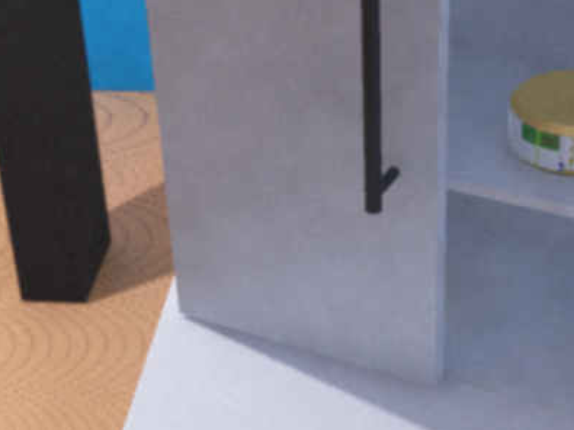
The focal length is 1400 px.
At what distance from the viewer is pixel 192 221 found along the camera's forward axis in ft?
3.180

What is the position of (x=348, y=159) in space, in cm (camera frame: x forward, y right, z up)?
(87.6, 3.8, 3.5)

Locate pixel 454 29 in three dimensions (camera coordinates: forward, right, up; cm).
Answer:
(101.3, 12.1, 13.4)

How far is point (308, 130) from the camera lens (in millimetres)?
880

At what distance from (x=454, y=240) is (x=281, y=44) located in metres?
0.285

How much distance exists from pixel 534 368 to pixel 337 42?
0.881ft

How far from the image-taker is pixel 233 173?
929mm

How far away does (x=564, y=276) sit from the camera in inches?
40.53

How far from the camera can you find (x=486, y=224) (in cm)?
108.6

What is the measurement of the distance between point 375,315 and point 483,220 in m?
0.191

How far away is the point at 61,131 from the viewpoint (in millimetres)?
2417

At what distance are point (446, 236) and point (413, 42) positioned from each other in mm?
300

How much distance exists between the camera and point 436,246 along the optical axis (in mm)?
877

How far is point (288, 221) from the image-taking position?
3.040 ft

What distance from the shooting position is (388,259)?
901 millimetres

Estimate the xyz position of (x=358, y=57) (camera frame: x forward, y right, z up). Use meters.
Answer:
(0.834, 0.043, 0.094)
